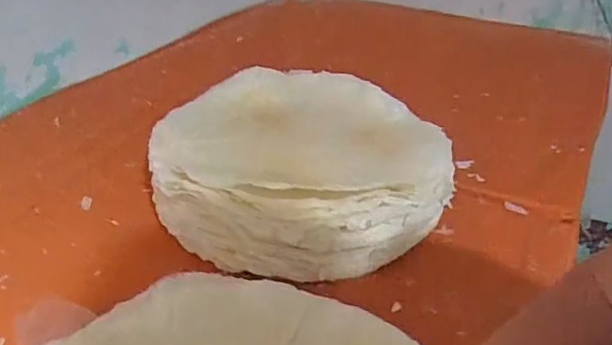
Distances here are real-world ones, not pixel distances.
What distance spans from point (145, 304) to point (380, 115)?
0.377m

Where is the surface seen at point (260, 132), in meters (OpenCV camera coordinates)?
(-0.054, -0.048, 0.682)

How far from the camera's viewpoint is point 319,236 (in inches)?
22.32

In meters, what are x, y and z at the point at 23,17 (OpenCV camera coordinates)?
(-0.360, -0.198, 0.726)

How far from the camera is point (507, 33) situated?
3.521ft

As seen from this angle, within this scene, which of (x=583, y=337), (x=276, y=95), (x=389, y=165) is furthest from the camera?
(x=276, y=95)

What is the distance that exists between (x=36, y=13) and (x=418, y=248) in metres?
0.556

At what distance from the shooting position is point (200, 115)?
680 millimetres

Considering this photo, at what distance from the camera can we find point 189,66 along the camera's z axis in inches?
35.54

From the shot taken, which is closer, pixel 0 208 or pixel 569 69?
pixel 0 208

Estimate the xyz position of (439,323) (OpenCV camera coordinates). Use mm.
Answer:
(132, 149, 566)

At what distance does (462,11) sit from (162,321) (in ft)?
2.931

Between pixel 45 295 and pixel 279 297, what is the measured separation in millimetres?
245

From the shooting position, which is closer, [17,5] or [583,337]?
[583,337]

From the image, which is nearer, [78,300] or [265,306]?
[265,306]

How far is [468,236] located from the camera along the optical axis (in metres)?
0.663

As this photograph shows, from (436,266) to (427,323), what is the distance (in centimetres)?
7.5

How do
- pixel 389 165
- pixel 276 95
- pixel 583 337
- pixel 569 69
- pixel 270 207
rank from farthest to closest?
pixel 569 69 → pixel 276 95 → pixel 389 165 → pixel 270 207 → pixel 583 337

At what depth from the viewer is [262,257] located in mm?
578

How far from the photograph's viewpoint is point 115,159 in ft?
2.447

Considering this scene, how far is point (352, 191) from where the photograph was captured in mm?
563

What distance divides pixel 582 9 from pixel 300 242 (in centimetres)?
72.7

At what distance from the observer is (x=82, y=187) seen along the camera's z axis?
0.695 m
